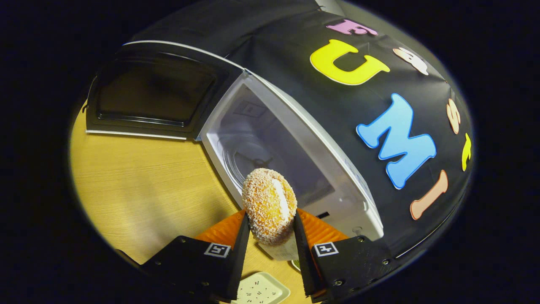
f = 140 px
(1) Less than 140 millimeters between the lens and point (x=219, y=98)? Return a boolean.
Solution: false
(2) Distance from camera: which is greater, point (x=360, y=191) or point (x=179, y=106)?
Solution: Looks like point (x=179, y=106).
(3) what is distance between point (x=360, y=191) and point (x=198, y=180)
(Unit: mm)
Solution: Roughly 324 millimeters in a straight line.
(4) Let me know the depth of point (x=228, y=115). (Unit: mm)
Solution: Maybe 324 millimeters.
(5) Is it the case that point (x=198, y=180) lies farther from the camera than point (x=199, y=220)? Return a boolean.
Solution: true
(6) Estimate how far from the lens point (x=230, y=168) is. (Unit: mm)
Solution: The depth is 309 millimeters.
